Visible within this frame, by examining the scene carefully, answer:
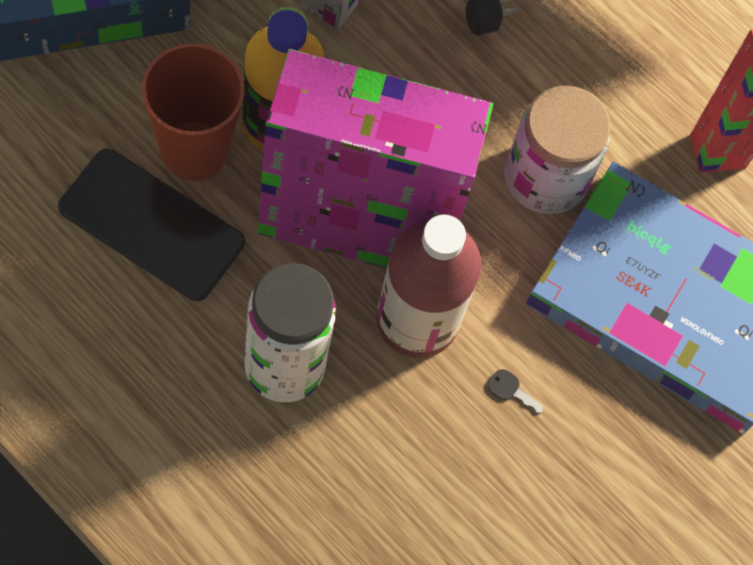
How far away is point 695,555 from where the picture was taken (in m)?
1.400

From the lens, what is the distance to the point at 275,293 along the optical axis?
1.288m

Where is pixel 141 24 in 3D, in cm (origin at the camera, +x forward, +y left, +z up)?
(149.9, 19.6, 21.5)

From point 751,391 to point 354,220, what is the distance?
0.342 meters

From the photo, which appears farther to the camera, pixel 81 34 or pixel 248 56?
pixel 81 34

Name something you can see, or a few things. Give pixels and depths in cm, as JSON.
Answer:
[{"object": "plug", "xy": [486, 15], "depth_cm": 151.8}, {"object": "jar", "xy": [289, 331], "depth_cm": 127.8}]

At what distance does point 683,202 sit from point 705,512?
254 millimetres

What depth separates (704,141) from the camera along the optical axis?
1.497m

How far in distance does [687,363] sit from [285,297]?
345mm

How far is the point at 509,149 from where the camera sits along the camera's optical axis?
1.513m

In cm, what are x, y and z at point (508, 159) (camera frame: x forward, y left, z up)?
(147.7, -10.9, 10.1)

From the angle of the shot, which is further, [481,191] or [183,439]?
[481,191]

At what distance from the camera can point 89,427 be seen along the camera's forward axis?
139.4cm

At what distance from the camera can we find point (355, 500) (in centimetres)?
139.1

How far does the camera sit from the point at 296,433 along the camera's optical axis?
1.407m

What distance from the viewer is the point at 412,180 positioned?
130.0 centimetres

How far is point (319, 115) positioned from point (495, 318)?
0.269 m
